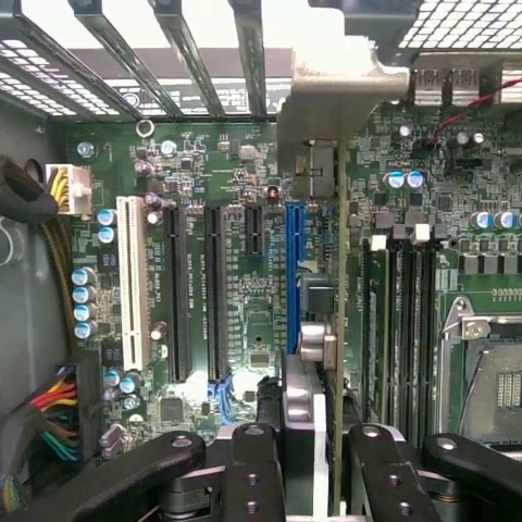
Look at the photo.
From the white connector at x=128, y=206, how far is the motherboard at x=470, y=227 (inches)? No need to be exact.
7 in
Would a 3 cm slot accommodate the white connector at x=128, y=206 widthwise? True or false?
True
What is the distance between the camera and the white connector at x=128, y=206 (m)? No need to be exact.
0.21 m
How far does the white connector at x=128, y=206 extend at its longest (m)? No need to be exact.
0.08 m
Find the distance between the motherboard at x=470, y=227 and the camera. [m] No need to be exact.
0.22 m
